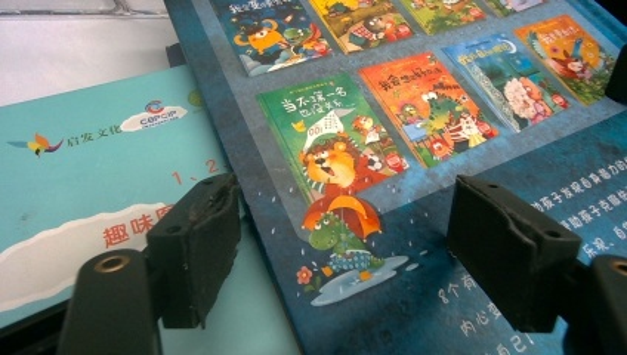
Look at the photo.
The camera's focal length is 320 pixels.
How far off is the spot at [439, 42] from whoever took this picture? 12.7 centimetres.
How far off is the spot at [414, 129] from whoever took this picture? 10.2 centimetres.
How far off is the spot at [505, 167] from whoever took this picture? 9.8 centimetres.
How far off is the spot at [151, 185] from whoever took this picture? 9.6 centimetres.
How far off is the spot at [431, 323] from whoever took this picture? 7.6 centimetres.
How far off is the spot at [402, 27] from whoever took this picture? 12.9 centimetres.
